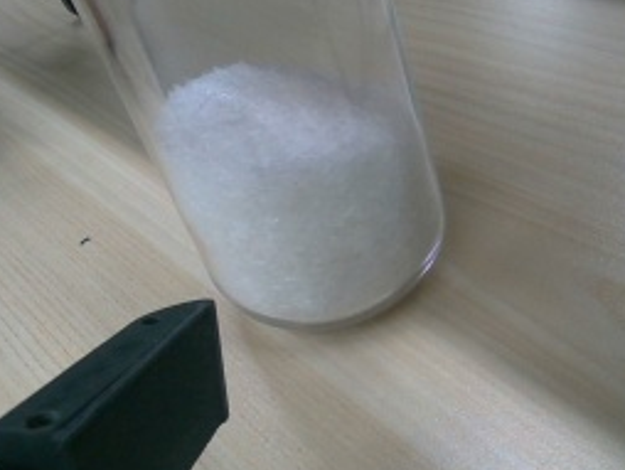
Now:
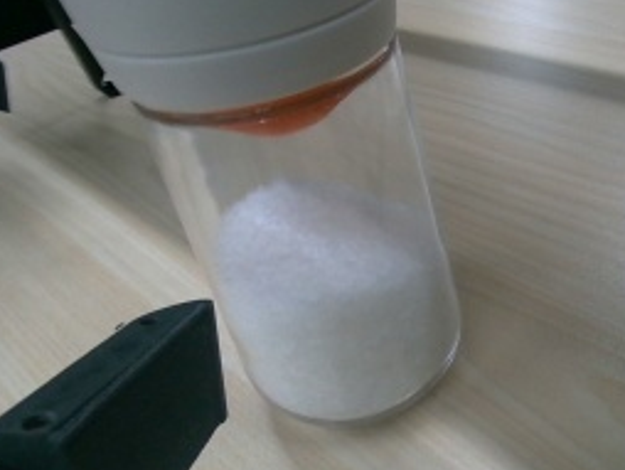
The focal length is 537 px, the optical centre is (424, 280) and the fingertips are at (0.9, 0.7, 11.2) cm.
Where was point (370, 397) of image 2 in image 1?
[340, 294]
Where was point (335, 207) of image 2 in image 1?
[297, 80]
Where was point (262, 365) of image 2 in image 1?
[218, 255]
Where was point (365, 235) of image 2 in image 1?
[329, 104]
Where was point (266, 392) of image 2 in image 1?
[227, 290]
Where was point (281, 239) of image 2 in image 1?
[232, 107]
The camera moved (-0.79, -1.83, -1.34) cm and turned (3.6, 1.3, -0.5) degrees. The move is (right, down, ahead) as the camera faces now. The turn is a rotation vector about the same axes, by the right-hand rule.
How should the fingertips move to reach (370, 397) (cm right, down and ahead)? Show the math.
In image 1: (340, 294)
Lens distortion: small
Corrected for the turn = (340, 294) rotated by (-3.6, -1.3, 0.5) degrees = (327, 327)
Parallax in y = 327 − 397 = -70 px
Pixels from centre = 327 − 280 = 47 px
Depth = (focal length × move down − pixels from centre × move ahead) ÷ parallax = (537 × (-1.83) − 47 × (-1.34)) ÷ (-70) = (-982.71 − (-62.98)) ÷ (-70) = -919.73 ÷ (-70) = 13.1 cm
Right of the camera = (x − centre x) × depth ÷ focal length = (370 − 424) × 13.1 ÷ 537 = -1.3 cm
Down from the camera = (y − centre y) × depth ÷ focal length = (397 − 280) × 13.1 ÷ 537 = 2.9 cm
Offset = (right, down, depth) − fingertips = (-1.3, 2.9, 13.1) − (0.9, 0.7, 11.2) = (-2.2, 2.2, 1.9) cm
If I closed now, would that point be between the fingertips? no
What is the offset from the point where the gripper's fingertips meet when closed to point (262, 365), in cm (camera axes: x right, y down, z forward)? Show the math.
In image 1: (218, 255)
Lens distortion: small
Corrected for the turn = (218, 255) rotated by (-3.6, -1.3, 0.5) degrees = (204, 287)
Parallax in y = 287 − 365 = -78 px
Pixels from centre = 287 − 280 = 7 px
Depth = (focal length × move down − pixels from centre × move ahead) ÷ parallax = (537 × (-1.83) − 7 × (-1.34)) ÷ (-78) = (-982.71 − (-9.38)) ÷ (-78) = -973.33 ÷ (-78) = 12.5 cm
Right of the camera = (x − centre x) × depth ÷ focal length = (262 − 424) × 12.5 ÷ 537 = -3.8 cm
Down from the camera = (y − centre y) × depth ÷ focal length = (365 − 280) × 12.5 ÷ 537 = 2.0 cm
Offset = (right, down, depth) − fingertips = (-3.8, 2.0, 12.5) − (0.9, 0.7, 11.2) = (-4.7, 1.3, 1.3) cm
If I closed now, would that point be between the fingertips? maybe
